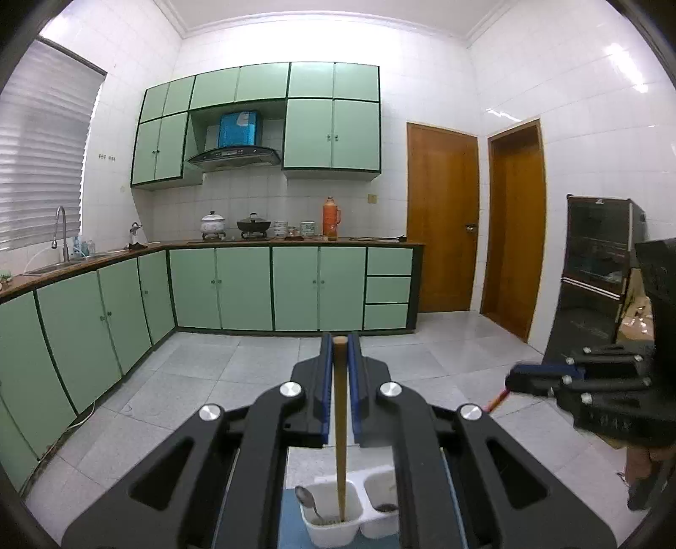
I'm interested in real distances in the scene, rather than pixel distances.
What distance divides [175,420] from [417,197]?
2730 millimetres

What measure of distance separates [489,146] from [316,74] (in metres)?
1.984

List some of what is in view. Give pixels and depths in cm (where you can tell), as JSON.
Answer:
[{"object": "metal spoon", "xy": [308, 503]}, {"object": "white two-compartment holder", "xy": [372, 477], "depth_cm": 26.7}, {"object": "plain wooden chopstick", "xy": [340, 422]}, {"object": "black cabinet", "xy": [600, 270]}]

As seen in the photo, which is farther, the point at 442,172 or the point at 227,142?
the point at 442,172

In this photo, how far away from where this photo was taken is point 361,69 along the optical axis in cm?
174.5

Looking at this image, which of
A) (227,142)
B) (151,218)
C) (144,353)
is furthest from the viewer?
(151,218)

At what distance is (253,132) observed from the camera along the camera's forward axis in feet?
6.447

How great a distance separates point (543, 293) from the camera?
1698 mm

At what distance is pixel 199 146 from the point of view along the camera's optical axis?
205.8 centimetres

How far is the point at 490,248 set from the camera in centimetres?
251.0

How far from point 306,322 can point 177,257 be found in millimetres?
1245

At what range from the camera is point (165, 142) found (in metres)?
1.745

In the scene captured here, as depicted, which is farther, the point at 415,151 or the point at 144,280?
the point at 415,151

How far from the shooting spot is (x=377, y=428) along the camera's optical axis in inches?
2.68

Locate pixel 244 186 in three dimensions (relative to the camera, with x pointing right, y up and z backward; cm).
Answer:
(-93.7, 89.9, -233.5)

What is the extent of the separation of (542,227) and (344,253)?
176.5cm

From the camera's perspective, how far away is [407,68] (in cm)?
217.8

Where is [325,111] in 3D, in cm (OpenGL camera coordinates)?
(-11.5, 136.5, -182.6)
